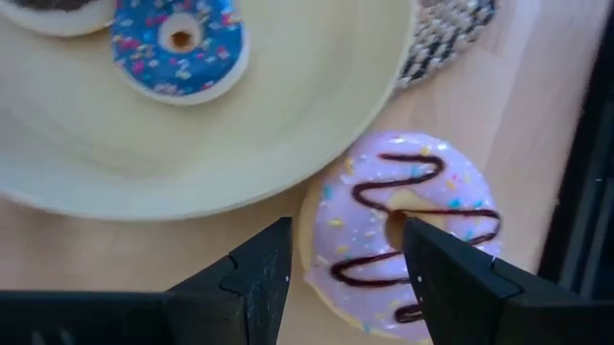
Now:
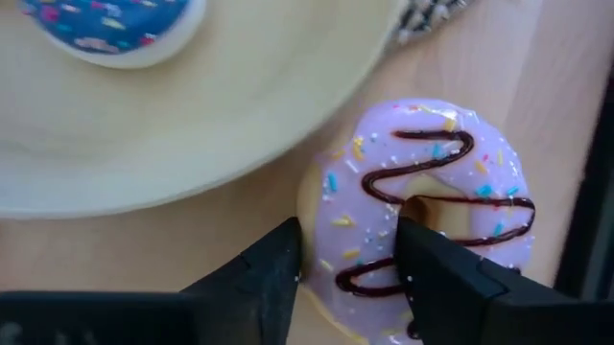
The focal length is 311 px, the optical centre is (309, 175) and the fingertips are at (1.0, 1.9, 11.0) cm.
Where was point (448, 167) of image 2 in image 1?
[424, 184]
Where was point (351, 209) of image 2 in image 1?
[342, 213]
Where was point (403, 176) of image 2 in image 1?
[386, 189]
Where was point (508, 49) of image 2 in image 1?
[490, 92]
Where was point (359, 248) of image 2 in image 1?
[348, 245]
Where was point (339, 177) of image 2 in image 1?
[333, 188]
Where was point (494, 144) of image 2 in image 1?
[461, 167]
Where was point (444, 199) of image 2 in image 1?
[423, 212]
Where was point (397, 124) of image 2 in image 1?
[383, 148]
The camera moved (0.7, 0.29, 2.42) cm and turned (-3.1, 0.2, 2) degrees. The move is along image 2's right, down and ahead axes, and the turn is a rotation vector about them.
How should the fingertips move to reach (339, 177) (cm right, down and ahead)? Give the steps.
Same point in image 1: (333, 188)
Lens distortion: small
Without the rotation = (333, 188) rotated by (3.1, -0.2, -2) degrees = (332, 170)
Parallax in x = 332 - 339 = -7 px, too small to triangulate
Depth by eye ≈ 9.2 cm
Right of the camera = (x - centre x) × depth / focal length = (339 - 309) × 9.2 / 311 = 0.9 cm
Down from the camera = (y - centre y) × depth / focal length = (177 - 175) × 9.2 / 311 = 0.1 cm
From the fingertips = (right, down, depth) - fingertips = (0.9, 0.1, 9.2) - (1.0, 1.9, 11.0) = (-0.1, -1.8, -1.8) cm
Between the fingers? no
